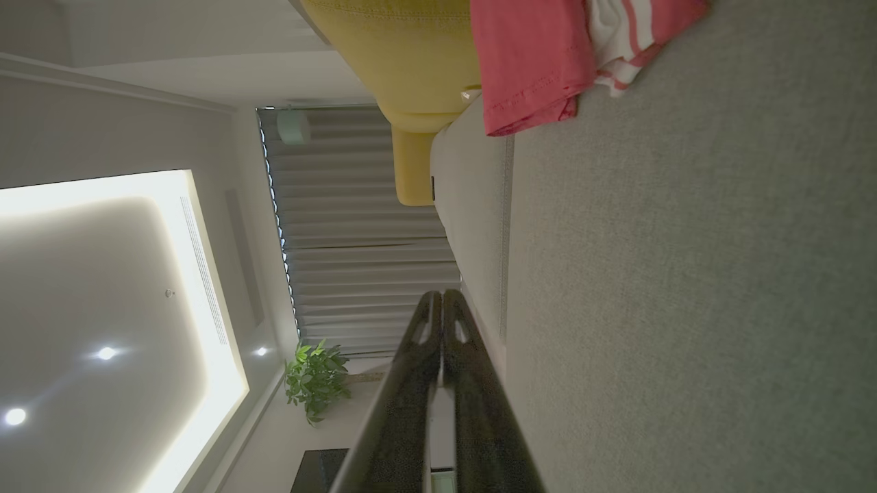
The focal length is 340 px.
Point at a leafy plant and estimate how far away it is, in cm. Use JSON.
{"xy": [315, 372], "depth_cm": 351.2}
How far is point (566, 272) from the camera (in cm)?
24.4
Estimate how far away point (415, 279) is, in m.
4.16
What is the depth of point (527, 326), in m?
0.33
